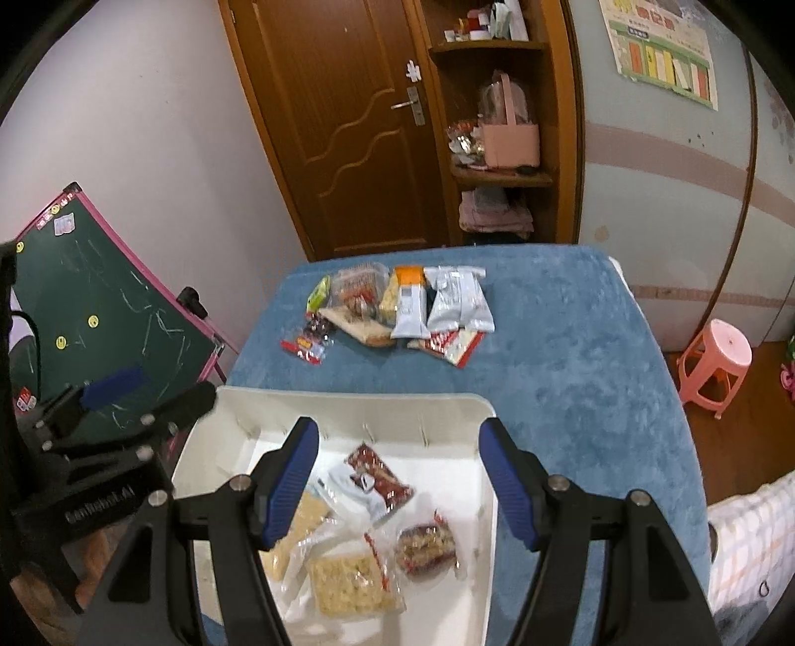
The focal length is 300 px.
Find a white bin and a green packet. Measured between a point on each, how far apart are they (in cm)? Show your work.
White bin: pixel (423, 436), depth ≈ 29.6 cm
Green packet: pixel (318, 297), depth ≈ 48.6 cm
Offset across the image ≈ 23.0 cm
Depth offset = 48.6 - 29.6 = 19.0 cm
Straight-line distance = √(offset across the image² + depth offset²) = √(23.0² + 19.0²) = 29.8 cm
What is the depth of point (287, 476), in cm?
8.1
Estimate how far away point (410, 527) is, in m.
0.230
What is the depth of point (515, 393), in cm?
32.8
